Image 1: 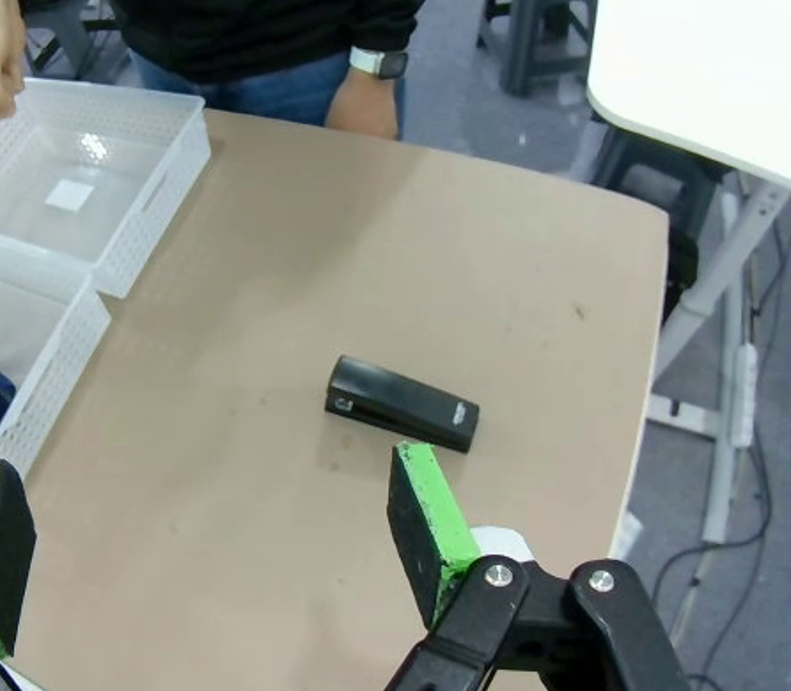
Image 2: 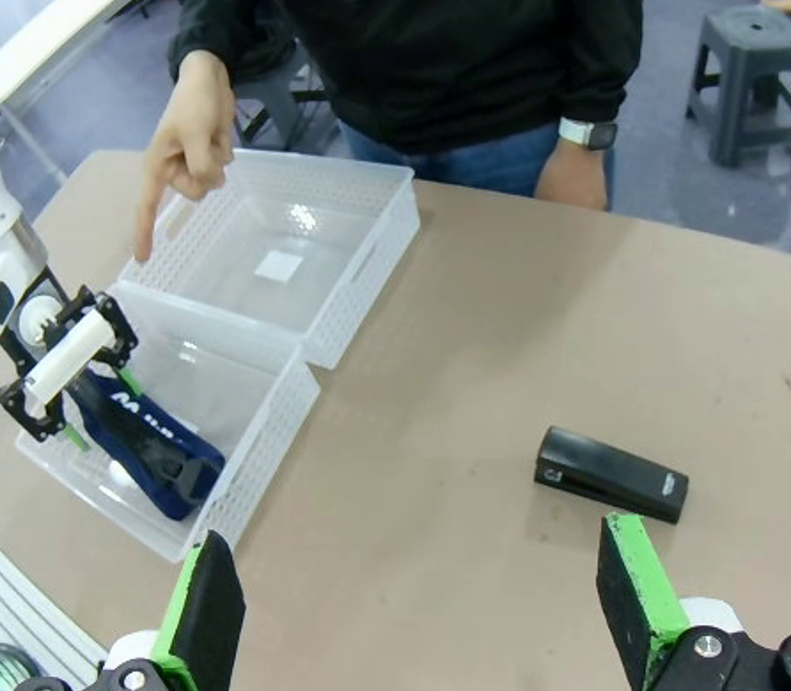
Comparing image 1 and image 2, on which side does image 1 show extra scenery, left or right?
right
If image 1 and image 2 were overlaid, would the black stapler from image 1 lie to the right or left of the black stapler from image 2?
left
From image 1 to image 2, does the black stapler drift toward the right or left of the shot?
right
